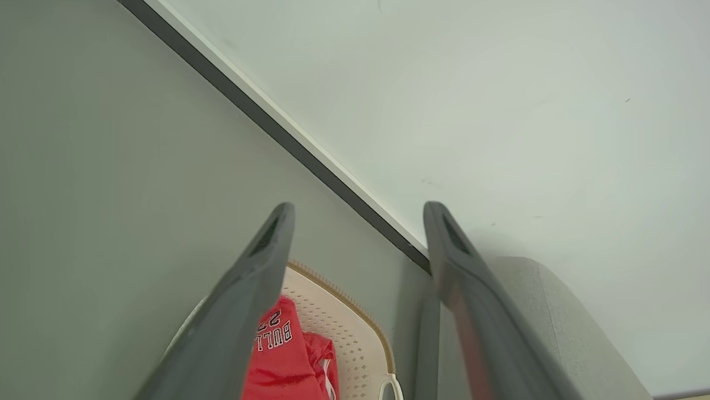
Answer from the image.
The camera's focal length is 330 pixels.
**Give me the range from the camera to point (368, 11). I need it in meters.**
about 0.472 meters

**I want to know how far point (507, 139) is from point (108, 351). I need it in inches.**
about 26.1 inches

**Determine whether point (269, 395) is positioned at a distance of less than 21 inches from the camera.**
yes

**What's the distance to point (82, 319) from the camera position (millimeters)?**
about 349 millimeters

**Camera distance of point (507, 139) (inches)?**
about 23.3 inches

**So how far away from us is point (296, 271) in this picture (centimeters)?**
about 42.2 centimeters

